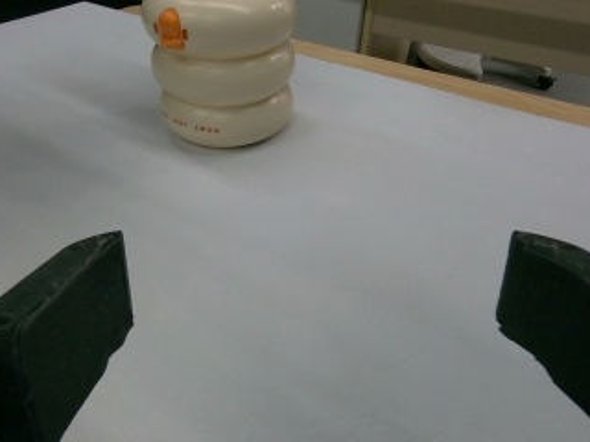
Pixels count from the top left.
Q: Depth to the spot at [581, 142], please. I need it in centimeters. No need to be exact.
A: Around 32 cm
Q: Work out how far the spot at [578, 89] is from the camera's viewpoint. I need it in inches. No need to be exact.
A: Around 72 in
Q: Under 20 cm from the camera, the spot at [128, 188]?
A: No
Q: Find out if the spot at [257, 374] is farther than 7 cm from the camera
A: Yes
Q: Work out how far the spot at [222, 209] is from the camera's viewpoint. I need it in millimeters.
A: Around 248 mm
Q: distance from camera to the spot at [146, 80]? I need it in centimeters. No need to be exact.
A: Around 38 cm
